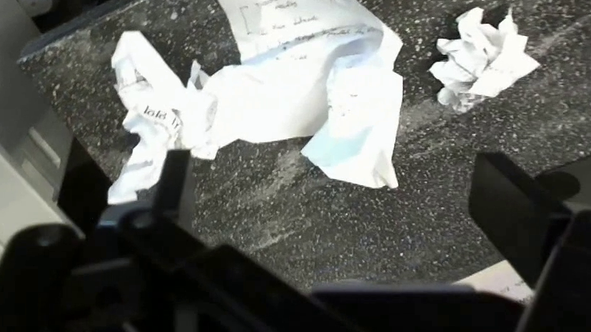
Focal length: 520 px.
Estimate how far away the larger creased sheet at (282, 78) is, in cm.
37.3
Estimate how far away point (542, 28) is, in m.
0.437
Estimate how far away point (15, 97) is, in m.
0.977
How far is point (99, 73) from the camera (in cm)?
42.2
